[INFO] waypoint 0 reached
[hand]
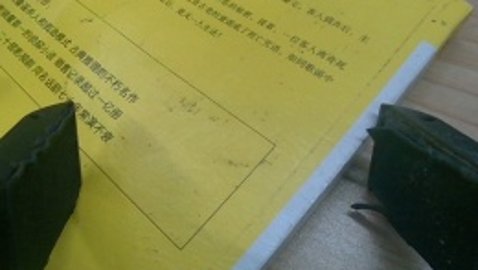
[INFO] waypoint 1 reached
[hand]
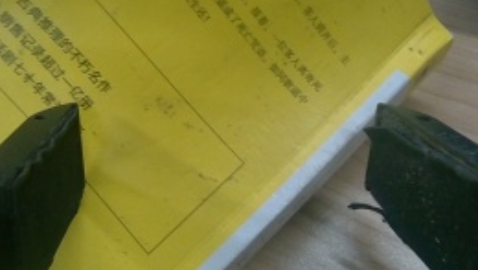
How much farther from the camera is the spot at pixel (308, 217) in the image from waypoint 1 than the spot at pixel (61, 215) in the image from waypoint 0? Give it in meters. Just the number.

0.049

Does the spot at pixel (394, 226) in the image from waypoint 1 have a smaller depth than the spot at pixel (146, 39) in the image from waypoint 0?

yes

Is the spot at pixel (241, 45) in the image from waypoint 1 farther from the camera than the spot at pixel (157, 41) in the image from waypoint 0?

no

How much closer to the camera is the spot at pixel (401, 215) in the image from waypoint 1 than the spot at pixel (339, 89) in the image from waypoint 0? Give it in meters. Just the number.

0.026

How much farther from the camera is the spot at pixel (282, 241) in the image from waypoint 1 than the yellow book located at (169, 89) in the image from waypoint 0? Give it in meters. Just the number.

0.025

